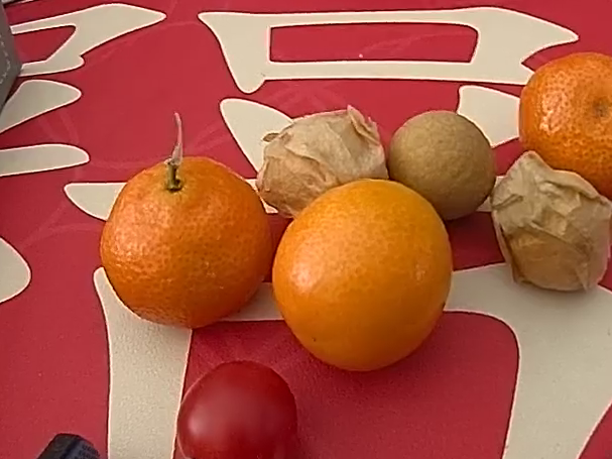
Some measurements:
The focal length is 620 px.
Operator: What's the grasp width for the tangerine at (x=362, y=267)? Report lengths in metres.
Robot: 0.04
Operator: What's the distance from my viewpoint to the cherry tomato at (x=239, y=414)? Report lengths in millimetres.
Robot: 103
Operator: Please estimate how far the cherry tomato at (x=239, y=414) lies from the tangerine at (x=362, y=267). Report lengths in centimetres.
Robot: 3
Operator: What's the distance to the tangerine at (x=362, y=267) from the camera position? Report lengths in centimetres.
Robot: 11
